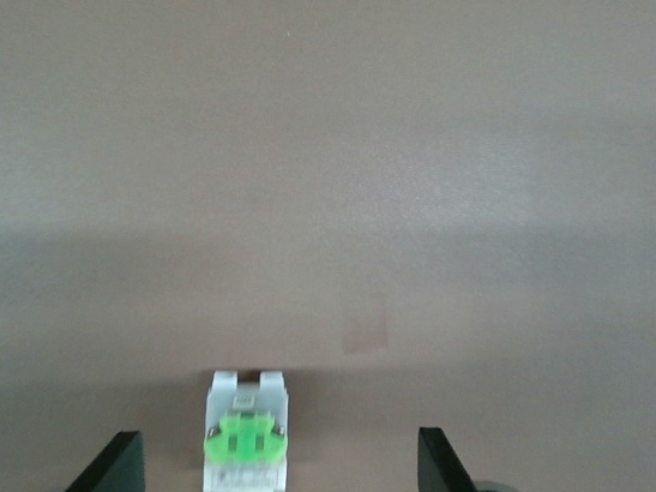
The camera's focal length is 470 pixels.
**Tell me how far into the scene pixel column 354, row 389 sits, measured from the camera.**
234 millimeters

**Which of the white green connector and pixel column 433, row 337 is at the front, depth-wise?**
the white green connector

**What depth would a depth sensor at the camera report for pixel column 353, row 487?**
236 millimeters

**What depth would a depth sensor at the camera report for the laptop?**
not in view

